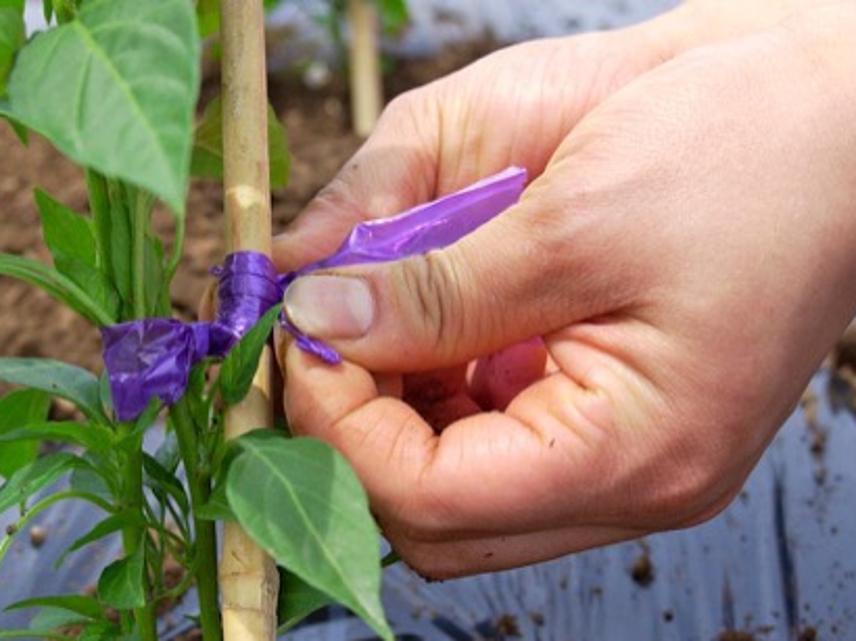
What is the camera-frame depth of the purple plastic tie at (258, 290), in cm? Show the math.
Edges: (110, 400), (520, 167)
True span parallel to the image plane ≈ 7.3 cm
Span in the image = sqrt((520 - 110)^2 + (400 - 167)^2) = 472 px
Focal length ≈ 2060 px
Depth = focal length * true span / span in the image = 2060 * 7.3 / 472 = 31.9 cm
